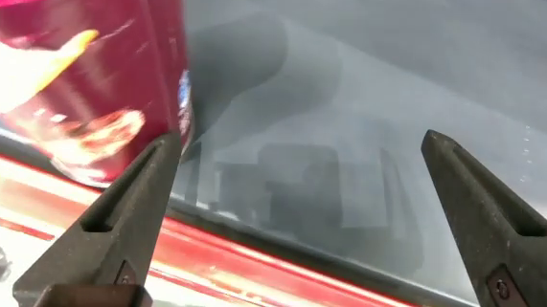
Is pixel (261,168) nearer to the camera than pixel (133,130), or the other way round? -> pixel (133,130)
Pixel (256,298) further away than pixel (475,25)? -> no
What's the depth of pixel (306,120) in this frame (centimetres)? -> 19.0 cm
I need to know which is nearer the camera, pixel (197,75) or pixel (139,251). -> pixel (139,251)
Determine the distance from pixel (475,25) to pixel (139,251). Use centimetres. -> 31.5 cm
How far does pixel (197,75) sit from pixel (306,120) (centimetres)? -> 6.9 cm
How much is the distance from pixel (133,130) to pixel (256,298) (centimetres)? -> 11.2 cm
